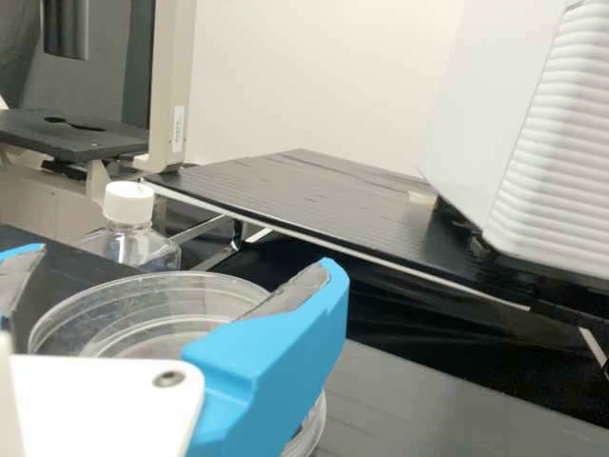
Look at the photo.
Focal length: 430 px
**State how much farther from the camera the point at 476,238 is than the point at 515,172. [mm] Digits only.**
66

